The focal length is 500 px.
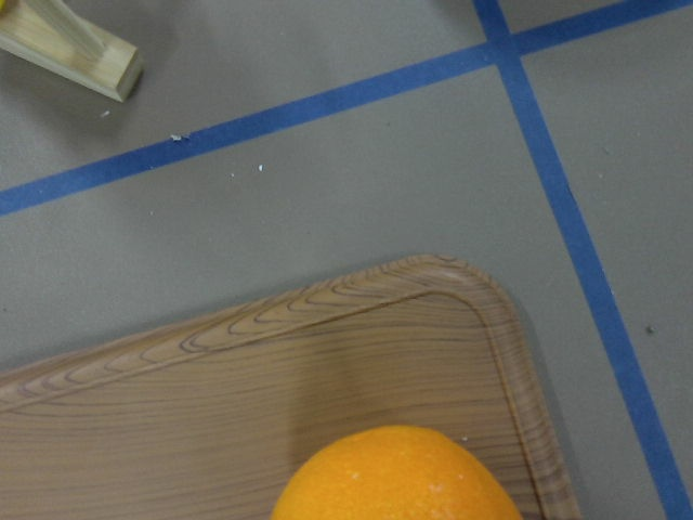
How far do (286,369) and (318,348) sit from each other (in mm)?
14

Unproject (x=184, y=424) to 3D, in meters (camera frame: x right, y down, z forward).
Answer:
(-0.056, 0.056, 0.174)

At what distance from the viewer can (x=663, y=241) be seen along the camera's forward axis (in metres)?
0.19

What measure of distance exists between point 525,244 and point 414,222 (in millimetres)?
43

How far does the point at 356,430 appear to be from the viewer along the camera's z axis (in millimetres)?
173

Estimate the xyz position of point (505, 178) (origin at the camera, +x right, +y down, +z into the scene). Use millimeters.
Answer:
(62, -33, 196)

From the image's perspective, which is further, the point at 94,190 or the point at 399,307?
the point at 94,190

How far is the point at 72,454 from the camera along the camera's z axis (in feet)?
0.57

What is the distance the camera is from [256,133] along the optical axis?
200 millimetres

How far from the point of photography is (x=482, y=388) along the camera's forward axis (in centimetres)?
17.5

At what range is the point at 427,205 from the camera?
0.20 metres

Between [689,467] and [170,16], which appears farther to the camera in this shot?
[170,16]

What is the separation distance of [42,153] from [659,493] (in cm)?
26.8

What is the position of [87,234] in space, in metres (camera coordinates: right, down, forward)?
(-0.101, -0.011, 0.196)

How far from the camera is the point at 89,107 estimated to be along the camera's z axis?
7.96 inches

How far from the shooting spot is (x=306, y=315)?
0.586 ft

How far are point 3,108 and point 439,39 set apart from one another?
0.587 ft

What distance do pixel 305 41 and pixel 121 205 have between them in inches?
3.88

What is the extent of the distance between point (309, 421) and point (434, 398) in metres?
0.04

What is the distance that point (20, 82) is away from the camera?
0.20 meters
